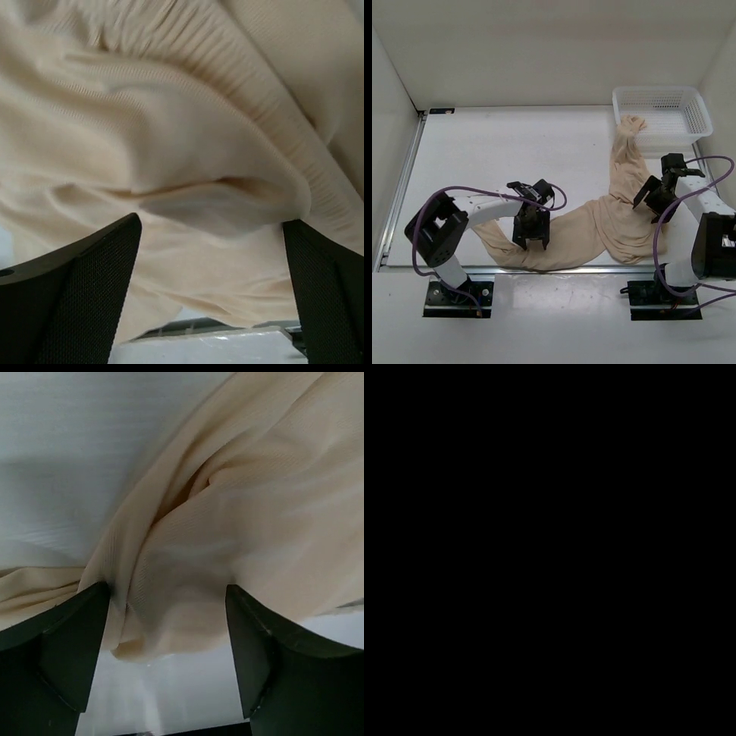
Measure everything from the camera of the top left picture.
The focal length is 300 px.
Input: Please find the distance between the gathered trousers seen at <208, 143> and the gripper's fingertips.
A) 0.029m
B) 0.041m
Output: B
